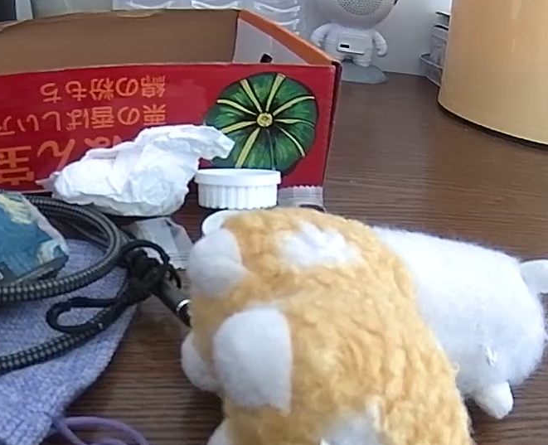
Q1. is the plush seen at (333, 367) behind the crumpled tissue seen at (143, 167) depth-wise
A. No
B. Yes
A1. A

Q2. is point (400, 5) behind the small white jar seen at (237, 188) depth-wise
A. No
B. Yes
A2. B

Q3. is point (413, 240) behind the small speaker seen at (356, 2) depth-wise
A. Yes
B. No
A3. B

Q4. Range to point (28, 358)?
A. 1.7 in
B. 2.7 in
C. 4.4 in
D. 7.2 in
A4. D

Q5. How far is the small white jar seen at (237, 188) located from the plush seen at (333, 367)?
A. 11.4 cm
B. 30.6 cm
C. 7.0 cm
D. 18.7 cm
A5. D

